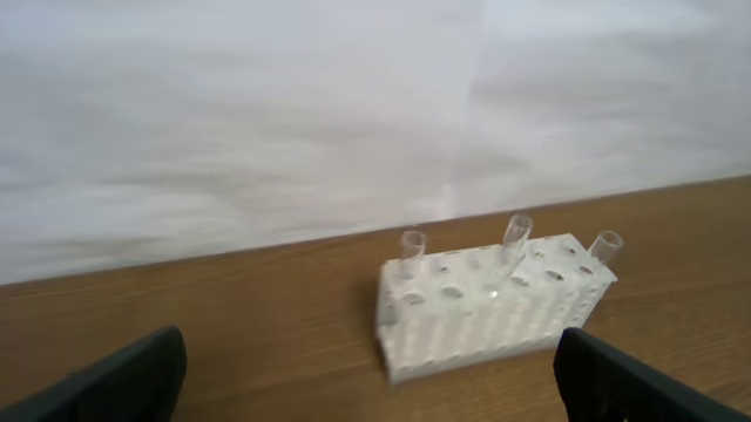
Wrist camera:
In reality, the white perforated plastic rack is 99mm wide.
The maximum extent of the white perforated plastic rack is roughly 194mm.
